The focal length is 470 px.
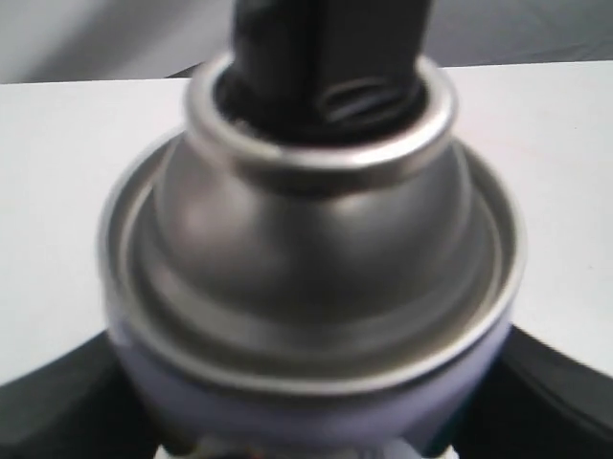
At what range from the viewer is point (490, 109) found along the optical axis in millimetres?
335

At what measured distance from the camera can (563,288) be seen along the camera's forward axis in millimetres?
217

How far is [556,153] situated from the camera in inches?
11.60

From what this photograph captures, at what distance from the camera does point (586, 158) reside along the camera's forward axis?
0.950 ft

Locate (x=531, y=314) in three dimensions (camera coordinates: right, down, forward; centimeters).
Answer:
(9.8, 4.6, 20.7)

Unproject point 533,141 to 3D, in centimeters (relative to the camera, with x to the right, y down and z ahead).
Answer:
(14.6, -4.3, 30.5)

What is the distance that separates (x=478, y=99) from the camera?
34.6 centimetres

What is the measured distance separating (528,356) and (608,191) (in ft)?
0.759

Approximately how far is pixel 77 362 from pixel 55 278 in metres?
0.172

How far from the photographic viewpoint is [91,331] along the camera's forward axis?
20.5 centimetres

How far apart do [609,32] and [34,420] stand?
789 millimetres

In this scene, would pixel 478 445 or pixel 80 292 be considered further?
pixel 80 292

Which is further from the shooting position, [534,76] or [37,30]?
[37,30]

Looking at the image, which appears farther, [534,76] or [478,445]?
[534,76]

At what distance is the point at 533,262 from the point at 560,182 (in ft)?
0.232

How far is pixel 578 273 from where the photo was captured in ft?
0.732

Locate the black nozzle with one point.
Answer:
(326, 57)

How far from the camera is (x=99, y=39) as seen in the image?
589 mm
